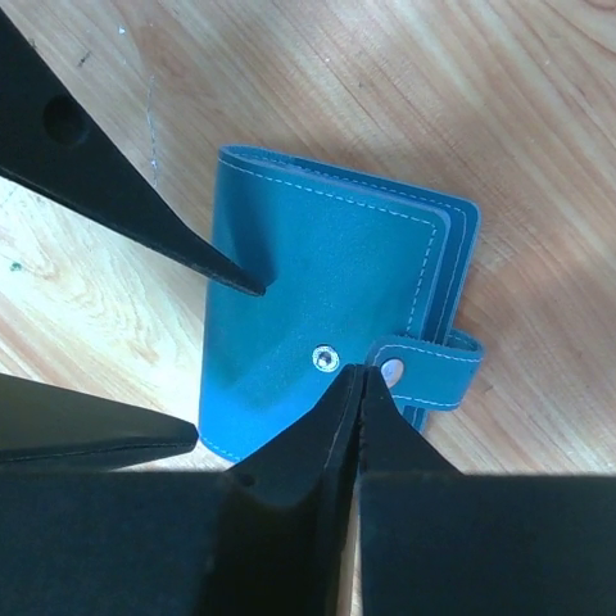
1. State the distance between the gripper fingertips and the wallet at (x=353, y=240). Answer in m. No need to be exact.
Approx. 0.04 meters.
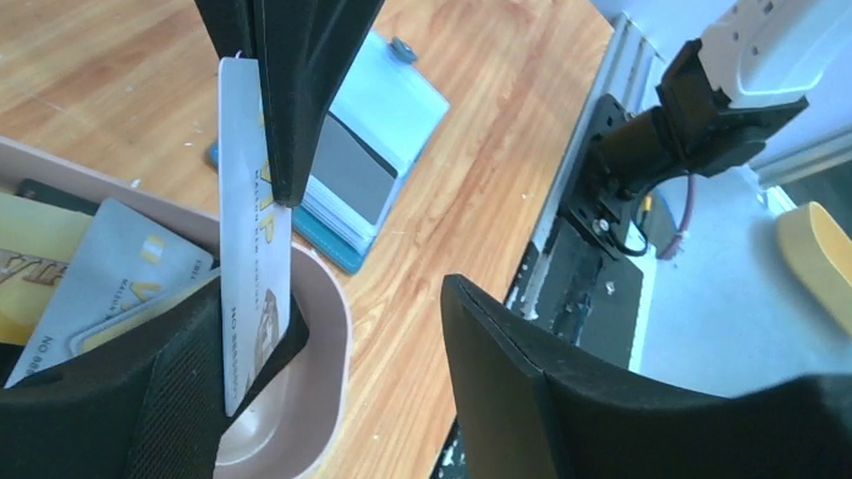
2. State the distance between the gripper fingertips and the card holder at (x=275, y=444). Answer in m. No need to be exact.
Approx. 0.12 meters.
